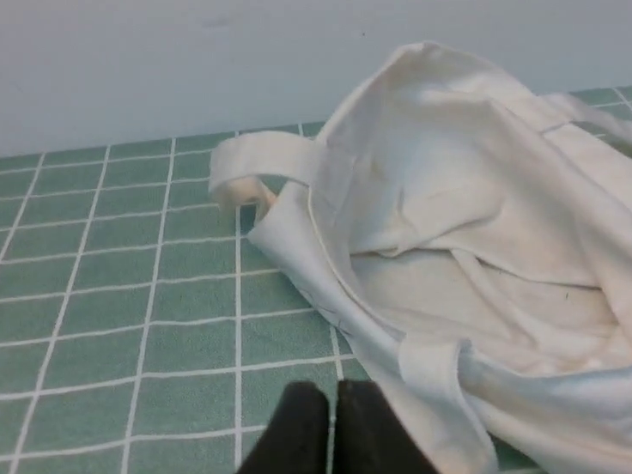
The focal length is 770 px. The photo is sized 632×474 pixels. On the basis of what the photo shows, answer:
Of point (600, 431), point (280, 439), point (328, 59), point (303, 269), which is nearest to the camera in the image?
point (280, 439)

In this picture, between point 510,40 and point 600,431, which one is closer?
point 600,431

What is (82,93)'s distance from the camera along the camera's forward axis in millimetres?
535

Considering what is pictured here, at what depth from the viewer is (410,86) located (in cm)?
41.1

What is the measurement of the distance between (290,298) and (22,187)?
22.2cm

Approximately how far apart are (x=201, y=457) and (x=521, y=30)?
395 mm

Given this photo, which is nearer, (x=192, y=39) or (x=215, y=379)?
(x=215, y=379)

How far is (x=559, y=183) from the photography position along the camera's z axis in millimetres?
366

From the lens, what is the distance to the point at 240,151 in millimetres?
371

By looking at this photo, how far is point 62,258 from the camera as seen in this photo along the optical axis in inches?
17.34

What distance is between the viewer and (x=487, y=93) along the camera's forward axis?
16.19 inches

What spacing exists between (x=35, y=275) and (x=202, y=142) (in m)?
0.169

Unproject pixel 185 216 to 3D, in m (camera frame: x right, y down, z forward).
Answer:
(-0.079, -0.012, 0.472)

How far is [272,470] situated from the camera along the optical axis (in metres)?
0.087

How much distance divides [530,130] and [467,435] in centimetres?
17.0

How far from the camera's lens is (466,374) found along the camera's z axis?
0.921 ft

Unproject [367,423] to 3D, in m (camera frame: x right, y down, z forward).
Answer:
(0.007, 0.024, 0.098)

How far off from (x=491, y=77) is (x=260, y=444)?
1.151 ft

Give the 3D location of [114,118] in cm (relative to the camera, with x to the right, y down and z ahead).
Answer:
(-14.2, -8.3, 54.9)

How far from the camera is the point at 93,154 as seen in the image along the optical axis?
547 millimetres

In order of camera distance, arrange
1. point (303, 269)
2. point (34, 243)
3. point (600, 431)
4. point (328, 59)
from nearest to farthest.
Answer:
1. point (600, 431)
2. point (303, 269)
3. point (34, 243)
4. point (328, 59)

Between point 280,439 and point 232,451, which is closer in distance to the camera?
point 280,439

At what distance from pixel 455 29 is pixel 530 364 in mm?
297
